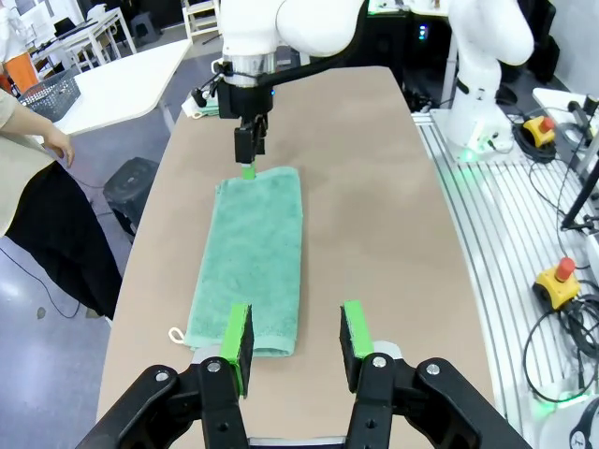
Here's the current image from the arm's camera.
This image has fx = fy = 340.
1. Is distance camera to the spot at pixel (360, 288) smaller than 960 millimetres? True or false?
true
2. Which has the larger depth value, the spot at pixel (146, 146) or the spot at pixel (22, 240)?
the spot at pixel (146, 146)
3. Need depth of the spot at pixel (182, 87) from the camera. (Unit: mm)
2616 millimetres
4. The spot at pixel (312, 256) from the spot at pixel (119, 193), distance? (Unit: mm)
1143 millimetres
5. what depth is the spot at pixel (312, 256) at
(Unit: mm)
545 millimetres
